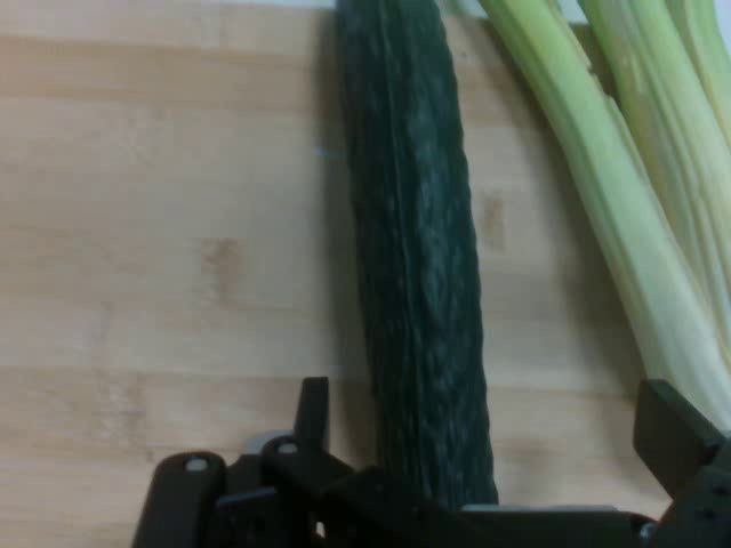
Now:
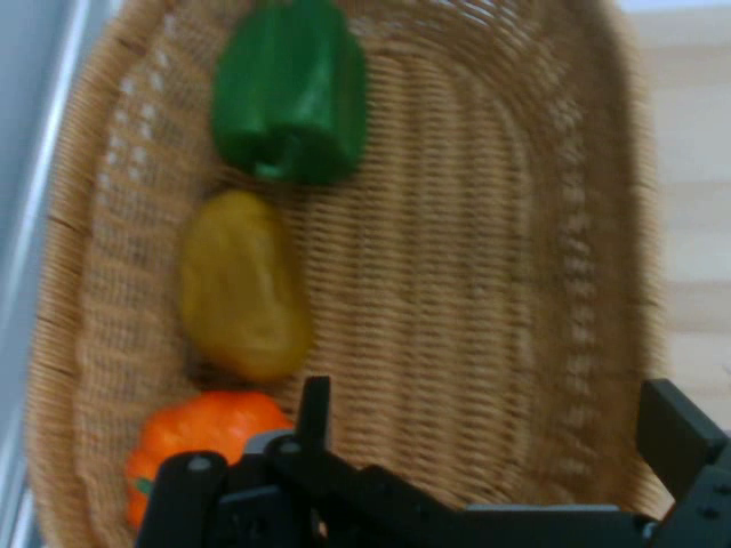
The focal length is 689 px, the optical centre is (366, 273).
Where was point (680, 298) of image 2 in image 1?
out of view
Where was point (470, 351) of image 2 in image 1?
out of view
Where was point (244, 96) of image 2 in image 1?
out of view
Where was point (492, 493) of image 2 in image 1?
out of view
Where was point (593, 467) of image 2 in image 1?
out of view
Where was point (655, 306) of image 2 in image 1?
out of view
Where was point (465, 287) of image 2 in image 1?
out of view
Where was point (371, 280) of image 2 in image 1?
out of view
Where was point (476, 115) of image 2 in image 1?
out of view
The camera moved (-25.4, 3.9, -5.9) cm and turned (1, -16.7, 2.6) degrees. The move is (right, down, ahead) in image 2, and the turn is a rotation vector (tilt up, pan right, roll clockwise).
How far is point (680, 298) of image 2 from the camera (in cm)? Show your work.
Same point in image 1: out of view, so can't triangulate
Estimated depth ≈ 32.3 cm
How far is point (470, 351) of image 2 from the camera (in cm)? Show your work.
Same point in image 1: out of view, so can't triangulate
Estimated depth ≈ 33.6 cm
